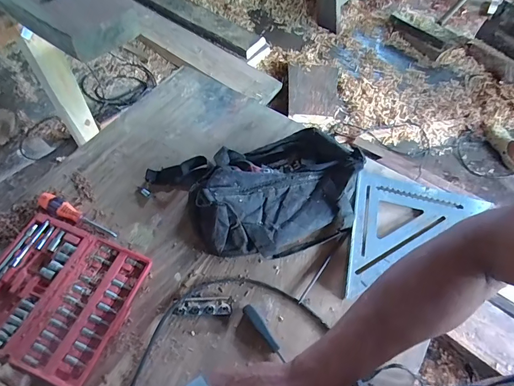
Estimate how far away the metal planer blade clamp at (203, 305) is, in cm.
64.6
